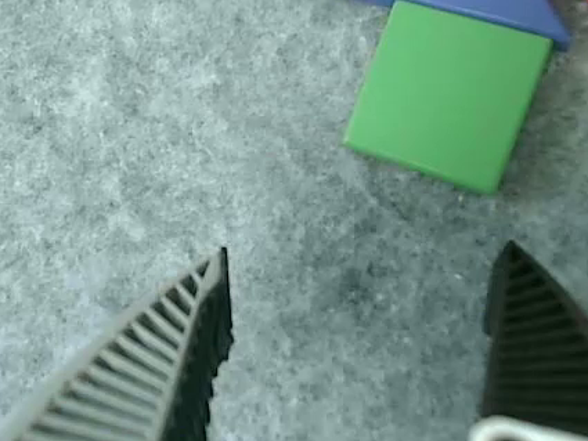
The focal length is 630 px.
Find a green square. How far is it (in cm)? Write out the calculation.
Pixel: (448, 87)
Edge pixels: (370, 67), (523, 118)
Size in the image = √((523 − 370)² + (118 − 67)²) = 161 px
True size ≈ 3.0 cm
Depth = focal length × true size ÷ size in the image = 630 × 3.0 ÷ 161 = 11.7 cm
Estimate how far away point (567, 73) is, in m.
0.13
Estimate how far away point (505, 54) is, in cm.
12.0
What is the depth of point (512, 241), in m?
0.11
